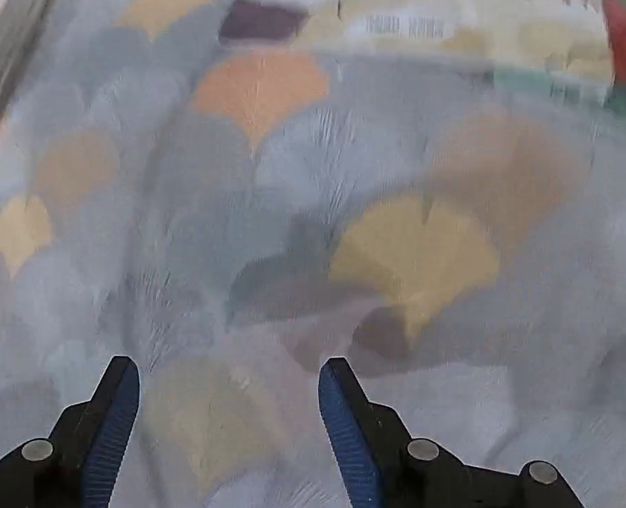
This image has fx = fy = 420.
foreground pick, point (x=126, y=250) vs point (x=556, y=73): Point (x=556, y=73)
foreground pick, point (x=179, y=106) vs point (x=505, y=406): Point (x=505, y=406)
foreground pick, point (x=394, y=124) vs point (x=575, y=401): Point (x=575, y=401)
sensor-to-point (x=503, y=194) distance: 13.4 cm
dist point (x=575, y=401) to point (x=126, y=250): 18.1 cm
